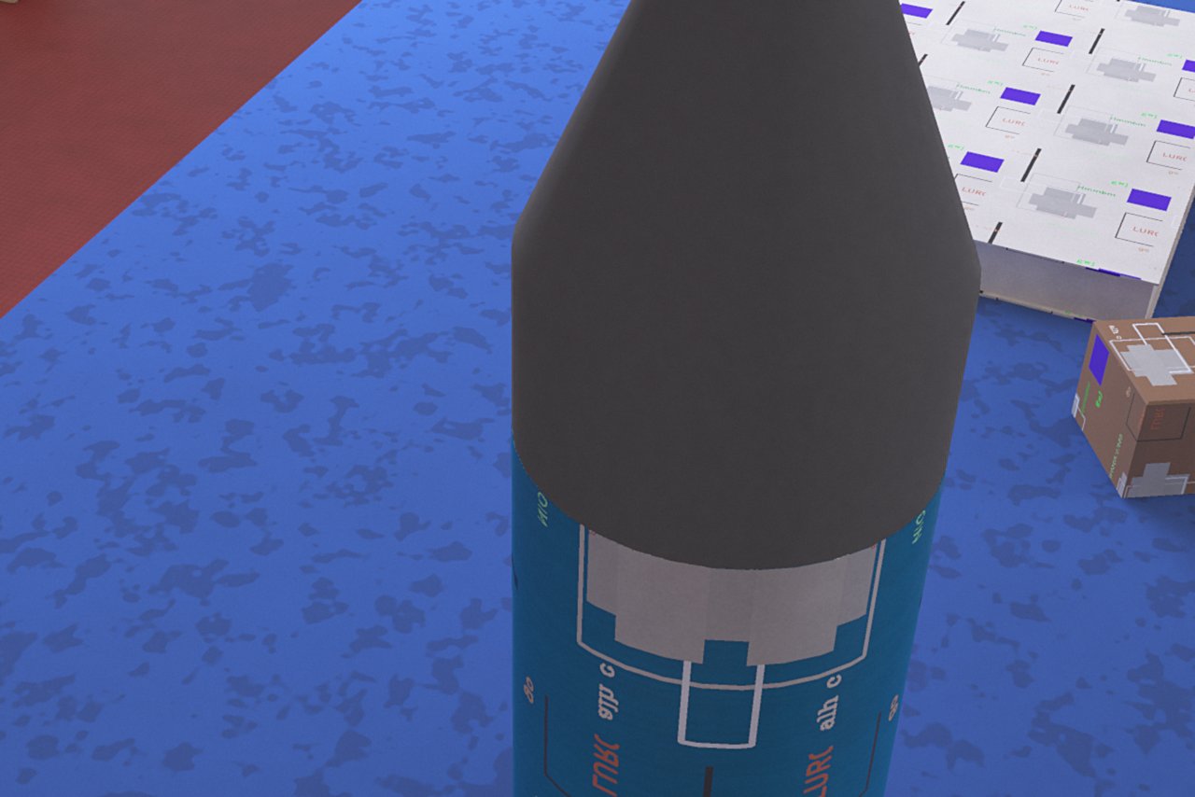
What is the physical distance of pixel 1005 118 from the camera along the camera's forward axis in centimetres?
67.7

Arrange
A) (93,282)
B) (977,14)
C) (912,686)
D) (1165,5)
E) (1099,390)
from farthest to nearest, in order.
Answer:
(1165,5), (977,14), (93,282), (1099,390), (912,686)

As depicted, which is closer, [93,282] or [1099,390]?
[1099,390]

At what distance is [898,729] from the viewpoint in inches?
17.39

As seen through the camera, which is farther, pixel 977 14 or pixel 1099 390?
pixel 977 14

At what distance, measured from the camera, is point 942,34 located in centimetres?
74.0

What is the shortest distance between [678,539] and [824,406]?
3.3cm

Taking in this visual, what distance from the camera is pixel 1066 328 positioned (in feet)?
1.955

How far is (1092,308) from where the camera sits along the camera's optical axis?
0.597m

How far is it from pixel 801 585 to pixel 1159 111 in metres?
0.481

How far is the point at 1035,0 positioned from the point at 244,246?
38.3cm

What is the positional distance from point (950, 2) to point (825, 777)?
540 mm

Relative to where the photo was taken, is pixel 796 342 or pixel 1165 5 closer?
pixel 796 342

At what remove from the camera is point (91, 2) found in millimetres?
2358

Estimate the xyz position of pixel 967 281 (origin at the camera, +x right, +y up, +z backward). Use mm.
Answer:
(57, 18, -262)

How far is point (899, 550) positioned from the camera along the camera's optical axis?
0.915 ft

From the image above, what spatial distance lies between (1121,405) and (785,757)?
26.2 centimetres

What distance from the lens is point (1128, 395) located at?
1.676ft

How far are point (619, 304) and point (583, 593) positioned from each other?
0.057 metres

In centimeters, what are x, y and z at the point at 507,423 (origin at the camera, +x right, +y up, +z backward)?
(-2.9, -0.8, -54.3)

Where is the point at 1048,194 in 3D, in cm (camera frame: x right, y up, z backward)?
(16.7, 7.5, -62.8)

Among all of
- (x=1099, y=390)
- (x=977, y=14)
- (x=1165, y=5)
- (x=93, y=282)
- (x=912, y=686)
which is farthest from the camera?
(x=1165, y=5)

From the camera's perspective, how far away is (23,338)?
574 mm
